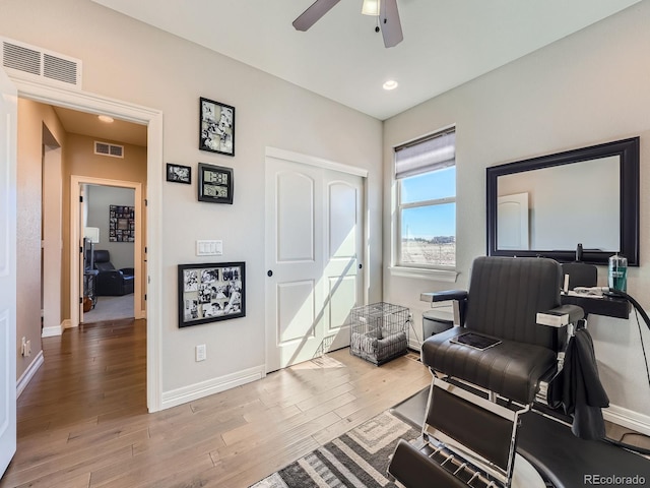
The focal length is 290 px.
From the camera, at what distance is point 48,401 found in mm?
2164

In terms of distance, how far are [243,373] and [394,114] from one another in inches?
127

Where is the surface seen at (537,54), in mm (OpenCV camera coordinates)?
(1708, -1520, 2295)

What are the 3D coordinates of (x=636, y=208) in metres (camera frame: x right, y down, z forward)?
(2.04, -0.23, 1.87)

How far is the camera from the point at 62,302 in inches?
154

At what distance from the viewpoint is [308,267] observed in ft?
9.73

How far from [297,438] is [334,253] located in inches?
71.7

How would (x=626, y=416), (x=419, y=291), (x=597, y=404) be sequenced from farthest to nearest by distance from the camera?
(x=419, y=291) > (x=626, y=416) > (x=597, y=404)

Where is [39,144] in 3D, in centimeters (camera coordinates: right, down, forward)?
(-287, -99, 287)

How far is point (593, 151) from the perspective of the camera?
2.04m

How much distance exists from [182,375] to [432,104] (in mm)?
3462

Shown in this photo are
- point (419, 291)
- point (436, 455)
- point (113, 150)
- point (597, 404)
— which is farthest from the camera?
point (113, 150)

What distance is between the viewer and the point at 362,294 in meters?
3.48

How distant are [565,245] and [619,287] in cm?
48

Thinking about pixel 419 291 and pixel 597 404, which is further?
pixel 419 291

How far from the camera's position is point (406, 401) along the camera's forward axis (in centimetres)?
218

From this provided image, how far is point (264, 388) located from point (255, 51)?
9.12 feet

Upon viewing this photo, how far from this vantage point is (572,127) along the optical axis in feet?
7.07

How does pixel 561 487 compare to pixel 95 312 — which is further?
pixel 95 312

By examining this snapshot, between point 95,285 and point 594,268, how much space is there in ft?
26.6

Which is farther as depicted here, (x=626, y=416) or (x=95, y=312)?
(x=95, y=312)

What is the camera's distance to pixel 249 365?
2.51m

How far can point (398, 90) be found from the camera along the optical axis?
2.92m
